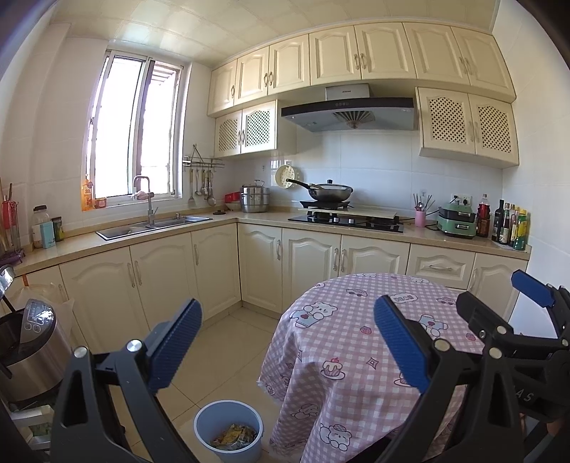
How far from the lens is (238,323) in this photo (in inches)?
62.43

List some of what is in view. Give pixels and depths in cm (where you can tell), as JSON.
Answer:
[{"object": "counter", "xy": [249, 218], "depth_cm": 158.9}, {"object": "steel rice cooker", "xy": [29, 349]}, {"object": "sink", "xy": [153, 226]}, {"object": "wok", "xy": [330, 192], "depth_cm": 147.6}, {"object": "blue trash bin", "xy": [229, 429]}]

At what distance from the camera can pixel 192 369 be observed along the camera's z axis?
41.88 inches

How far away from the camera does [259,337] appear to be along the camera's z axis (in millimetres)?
1435

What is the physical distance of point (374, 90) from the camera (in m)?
1.209

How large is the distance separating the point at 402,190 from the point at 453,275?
81.2 cm

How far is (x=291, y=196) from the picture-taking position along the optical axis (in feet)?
6.626

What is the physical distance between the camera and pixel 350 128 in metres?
1.559

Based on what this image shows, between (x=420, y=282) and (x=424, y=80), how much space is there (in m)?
1.231

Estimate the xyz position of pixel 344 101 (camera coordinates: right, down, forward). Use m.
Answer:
(0.358, -0.849, 1.147)

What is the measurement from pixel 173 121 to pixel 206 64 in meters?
0.734

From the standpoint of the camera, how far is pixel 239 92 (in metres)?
1.612

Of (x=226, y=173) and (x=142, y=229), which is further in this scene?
(x=226, y=173)

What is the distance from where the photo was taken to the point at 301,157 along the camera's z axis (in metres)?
1.905

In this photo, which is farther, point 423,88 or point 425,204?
point 425,204

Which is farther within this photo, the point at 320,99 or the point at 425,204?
the point at 320,99

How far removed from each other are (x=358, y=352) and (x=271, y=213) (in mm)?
1556

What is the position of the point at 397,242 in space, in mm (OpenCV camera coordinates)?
(604, 27, 1092)
